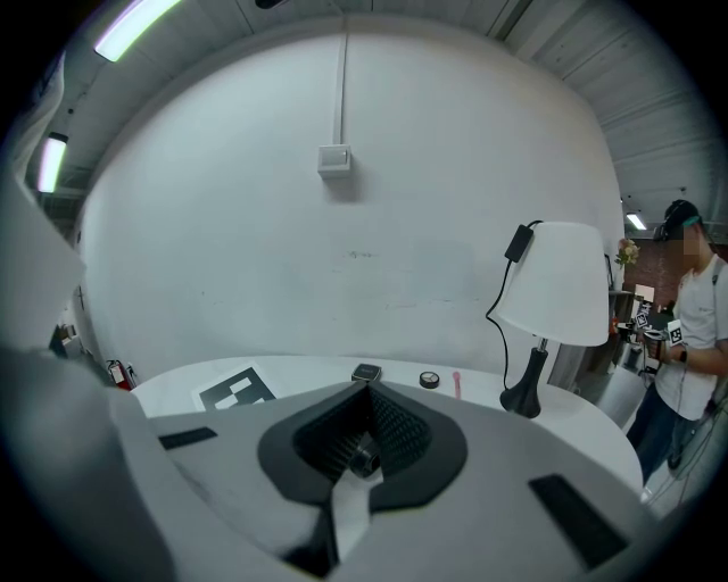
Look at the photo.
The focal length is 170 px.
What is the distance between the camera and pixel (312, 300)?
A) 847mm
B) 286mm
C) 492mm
C
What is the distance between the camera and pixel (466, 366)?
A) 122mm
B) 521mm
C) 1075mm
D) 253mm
B
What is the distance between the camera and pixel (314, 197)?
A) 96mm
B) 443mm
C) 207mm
B
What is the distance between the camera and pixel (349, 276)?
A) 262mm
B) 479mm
B
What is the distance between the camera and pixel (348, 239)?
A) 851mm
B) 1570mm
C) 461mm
C
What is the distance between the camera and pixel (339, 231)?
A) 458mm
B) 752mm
A
